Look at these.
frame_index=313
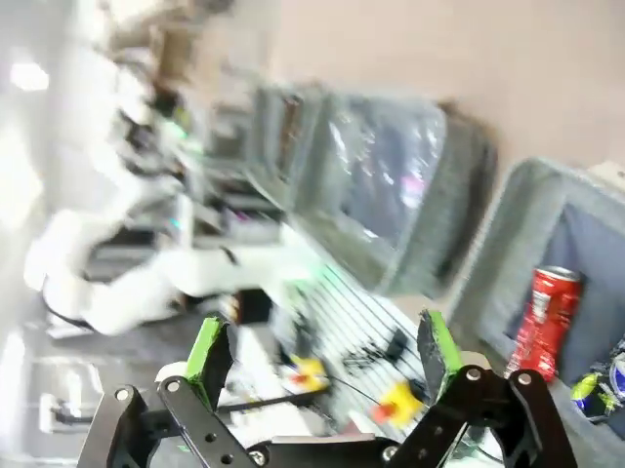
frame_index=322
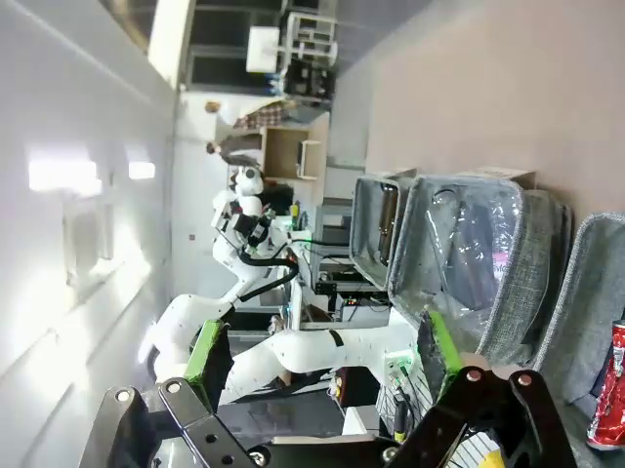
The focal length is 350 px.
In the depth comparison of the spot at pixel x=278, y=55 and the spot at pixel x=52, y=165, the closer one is the spot at pixel x=52, y=165.
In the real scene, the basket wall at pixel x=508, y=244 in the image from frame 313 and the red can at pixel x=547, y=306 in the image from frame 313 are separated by 0.084 metres, point to point.
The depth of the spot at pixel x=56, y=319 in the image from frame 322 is 1.854 metres.
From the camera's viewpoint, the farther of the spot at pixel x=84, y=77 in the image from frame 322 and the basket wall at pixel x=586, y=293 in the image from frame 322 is the spot at pixel x=84, y=77 in the image from frame 322.
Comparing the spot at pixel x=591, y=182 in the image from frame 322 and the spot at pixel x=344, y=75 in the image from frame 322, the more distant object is the spot at pixel x=344, y=75 in the image from frame 322.
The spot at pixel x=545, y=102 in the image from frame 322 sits 0.377 metres from the camera.
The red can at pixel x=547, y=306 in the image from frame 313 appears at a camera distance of 0.276 metres.
